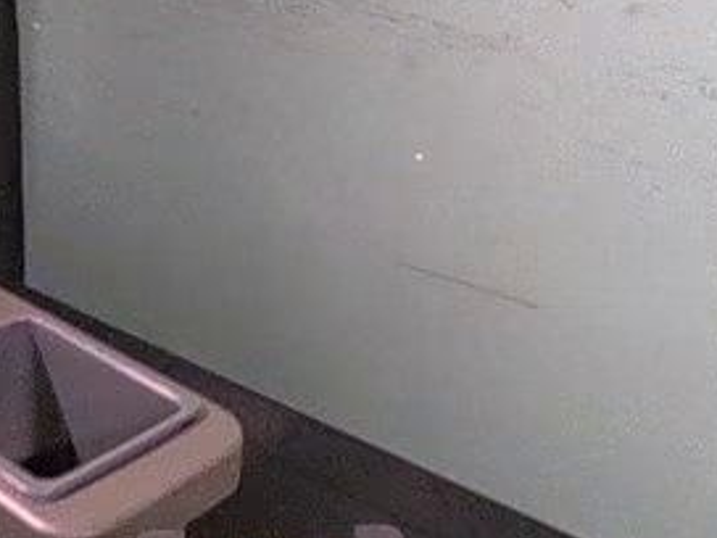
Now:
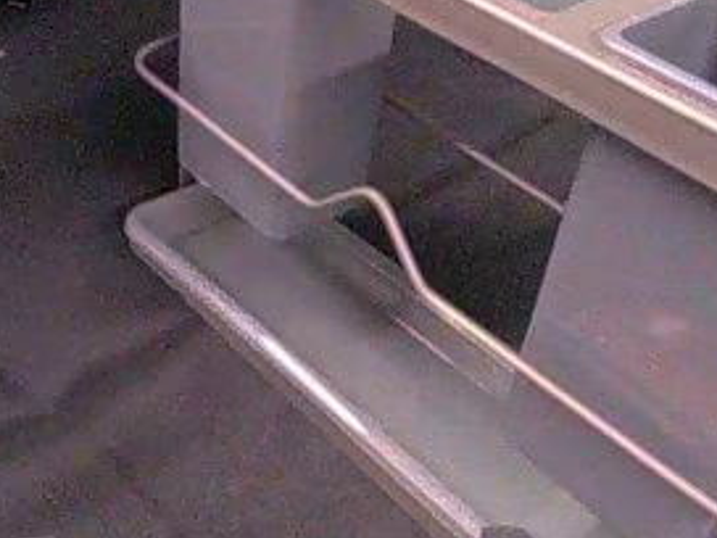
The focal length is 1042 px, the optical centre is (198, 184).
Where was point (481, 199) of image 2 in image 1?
hidden
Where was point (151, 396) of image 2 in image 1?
out of view
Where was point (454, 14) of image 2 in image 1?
out of view
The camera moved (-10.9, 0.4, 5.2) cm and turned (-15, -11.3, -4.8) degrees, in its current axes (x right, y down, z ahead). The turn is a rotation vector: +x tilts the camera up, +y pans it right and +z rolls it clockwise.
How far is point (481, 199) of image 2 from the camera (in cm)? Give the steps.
Match in image 1: hidden, so can't triangulate
Estimated depth ≈ 44.4 cm
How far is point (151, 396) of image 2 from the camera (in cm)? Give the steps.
Match in image 1: out of view, so can't triangulate
Estimated depth ≈ 34.9 cm
